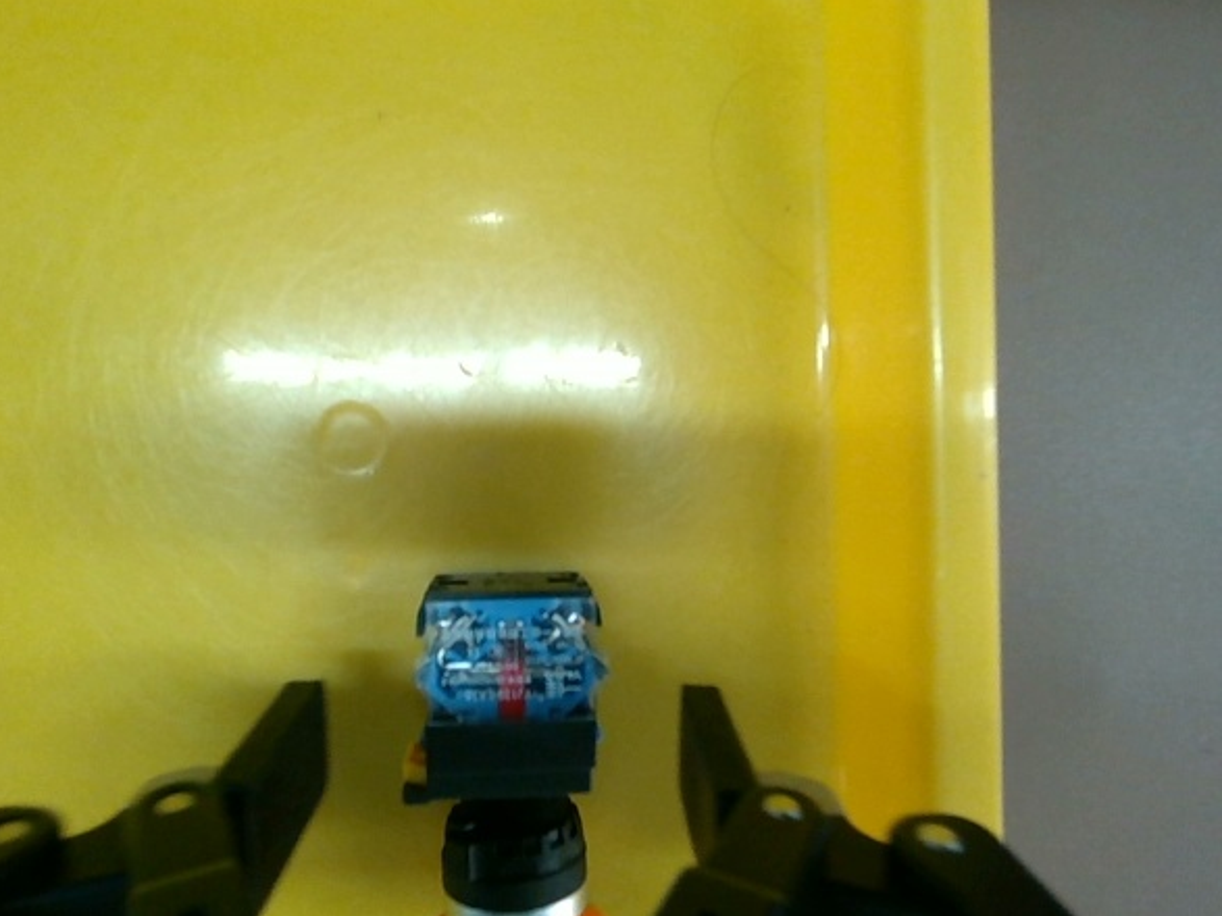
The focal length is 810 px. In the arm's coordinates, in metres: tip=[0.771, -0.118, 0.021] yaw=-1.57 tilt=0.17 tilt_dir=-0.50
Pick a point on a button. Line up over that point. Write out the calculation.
Button: pixel (511, 685)
Spot straight below the gripper: (508, 721)
Error right in the picture ≈ 0.001 m
Error up in the picture ≈ 0.010 m
Picture right, in the arm's axes = (cos(yaw), sin(yaw)) = (cos(-1.57), sin(-1.57)) = (0.001, -1.000)
Picture up, in the arm's axes = (-sin(yaw), cos(yaw)) = (1.000, 0.001)
Move = error right × picture right + error up × picture up = 0.001 × (0.001, -1.000) + 0.010 × (1.000, 0.001) = (0.010, -0.001) m
Goal = tip + move = (0.771, -0.118) + (0.010, -0.001) = (0.781, -0.119) m
Distance to move = √(0.010² + (-0.001)²) = 0.010 m
Lined up before moving (within 0.02 m)? 0.010 < 0.02, so yes
